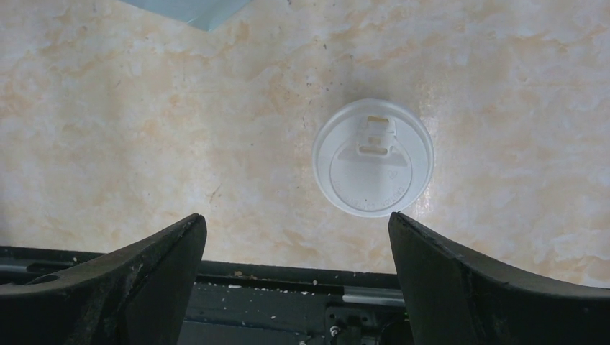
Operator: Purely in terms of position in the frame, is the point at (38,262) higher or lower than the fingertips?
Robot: lower
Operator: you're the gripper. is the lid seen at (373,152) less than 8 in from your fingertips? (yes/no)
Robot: yes
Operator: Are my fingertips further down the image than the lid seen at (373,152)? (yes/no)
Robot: yes
